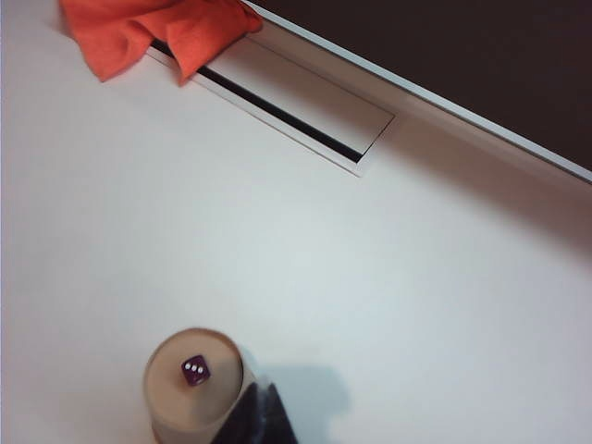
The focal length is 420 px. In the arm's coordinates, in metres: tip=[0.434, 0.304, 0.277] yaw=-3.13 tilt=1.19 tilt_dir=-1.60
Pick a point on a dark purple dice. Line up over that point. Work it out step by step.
Dark purple dice: at (196, 372)
Spot straight below the gripper: below the image
Offset right in the image ≈ -0.033 m
Offset up in the image ≈ 0.039 m
Image right, in the arm's axes = (cos(yaw), sin(yaw)) = (cos(-3.13), sin(-3.13)) = (-1.000, -0.012)
Image up, in the arm's axes = (-sin(yaw), cos(yaw)) = (0.012, -1.000)
Move = offset right × image right + offset up × image up = -0.033 × (-1.000, -0.012) + 0.039 × (0.012, -1.000) = (0.033, -0.039) m
New position = tip + move = (0.434, 0.304) + (0.033, -0.039) = (0.467, 0.265) m
Length of the move = √(0.033² + (-0.039)²) = 0.051 m
Lined up before the move (within 0.02 m)? 0.051 ≥ 0.02, so no
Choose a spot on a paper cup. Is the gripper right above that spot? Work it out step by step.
Paper cup: at (188, 413)
Spot straight below the gripper: below the image
Offset right in the image ≈ -0.035 m
Offset up in the image ≈ 0.021 m
Image right, in the arm's axes = (cos(yaw), sin(yaw)) = (cos(-3.13), sin(-3.13)) = (-1.000, -0.012)
Image up, in the arm's axes = (-sin(yaw), cos(yaw)) = (0.012, -1.000)
Move = offset right × image right + offset up × image up = -0.035 × (-1.000, -0.012) + 0.021 × (0.012, -1.000) = (0.035, -0.021) m
New position = tip + move = (0.434, 0.304) + (0.035, -0.021) = (0.469, 0.283) m
Length of the move = √(0.035² + (-0.021)²) = 0.041 m
Lined up (within 0.02 m)? 0.041 ≥ 0.02, so no
